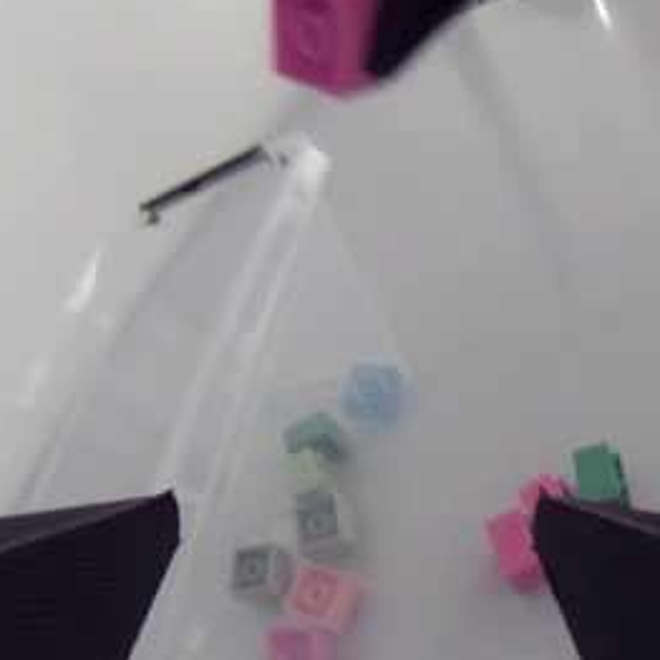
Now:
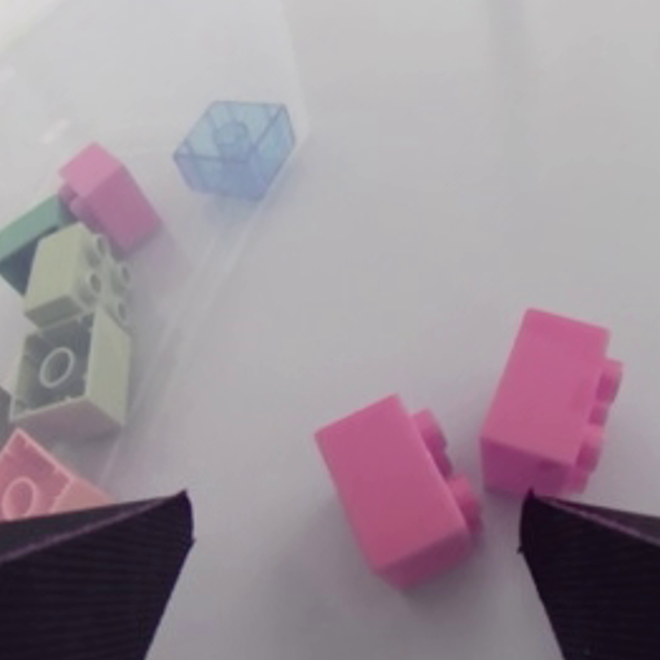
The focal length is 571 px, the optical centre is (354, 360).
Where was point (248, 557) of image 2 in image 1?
[434, 590]
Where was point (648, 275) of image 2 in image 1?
[597, 415]
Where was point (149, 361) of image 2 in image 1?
[361, 514]
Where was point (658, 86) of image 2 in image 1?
[600, 286]
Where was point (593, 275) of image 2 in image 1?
[569, 423]
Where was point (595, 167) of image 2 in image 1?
[567, 359]
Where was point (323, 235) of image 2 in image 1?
[436, 432]
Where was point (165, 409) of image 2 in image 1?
[377, 535]
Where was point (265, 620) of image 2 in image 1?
[448, 615]
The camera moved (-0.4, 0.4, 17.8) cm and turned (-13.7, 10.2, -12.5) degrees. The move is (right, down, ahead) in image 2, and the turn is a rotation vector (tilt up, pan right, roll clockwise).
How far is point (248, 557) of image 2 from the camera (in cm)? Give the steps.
In image 1: (434, 590)
Lens distortion: too large to triangulate
Depth by eye ≈ 13.6 cm
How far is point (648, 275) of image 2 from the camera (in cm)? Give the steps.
In image 1: (597, 415)
Lens distortion: too large to triangulate
Depth by eye ≈ 14.8 cm
